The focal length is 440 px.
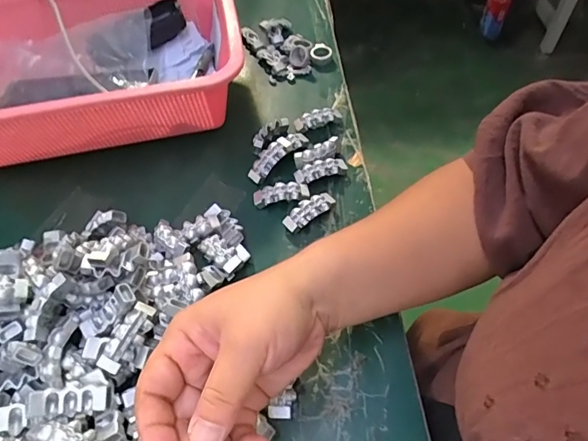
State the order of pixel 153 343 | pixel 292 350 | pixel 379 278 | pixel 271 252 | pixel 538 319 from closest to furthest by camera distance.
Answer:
pixel 538 319, pixel 292 350, pixel 379 278, pixel 153 343, pixel 271 252

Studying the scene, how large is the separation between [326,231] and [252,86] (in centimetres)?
21.5

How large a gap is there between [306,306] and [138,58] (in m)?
0.337

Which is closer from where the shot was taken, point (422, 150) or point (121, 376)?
point (121, 376)

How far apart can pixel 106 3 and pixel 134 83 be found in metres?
0.146

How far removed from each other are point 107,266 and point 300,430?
0.579 feet

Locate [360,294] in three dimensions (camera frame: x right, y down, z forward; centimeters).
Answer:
(4.2, 4.7, 28.0)

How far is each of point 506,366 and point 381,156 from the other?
1208 millimetres

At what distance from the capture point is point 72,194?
422 millimetres

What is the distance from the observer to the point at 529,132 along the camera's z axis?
11.35 inches

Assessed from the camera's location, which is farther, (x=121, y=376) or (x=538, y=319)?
(x=121, y=376)

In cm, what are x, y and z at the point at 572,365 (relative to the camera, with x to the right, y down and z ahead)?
(11.5, 6.0, 17.8)

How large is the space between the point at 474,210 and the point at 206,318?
19.3 cm

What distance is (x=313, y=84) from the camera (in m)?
0.492

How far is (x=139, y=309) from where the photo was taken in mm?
312

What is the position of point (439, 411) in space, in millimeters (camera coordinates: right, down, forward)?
(96, 126, 290)

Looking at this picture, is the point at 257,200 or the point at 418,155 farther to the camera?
the point at 418,155

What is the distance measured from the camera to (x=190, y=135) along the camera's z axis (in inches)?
17.88

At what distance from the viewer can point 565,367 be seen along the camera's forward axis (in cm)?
18.1

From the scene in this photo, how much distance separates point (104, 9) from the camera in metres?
0.514

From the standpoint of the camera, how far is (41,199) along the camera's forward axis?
425mm

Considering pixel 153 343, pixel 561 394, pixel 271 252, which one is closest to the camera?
pixel 561 394

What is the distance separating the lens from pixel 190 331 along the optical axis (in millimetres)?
239
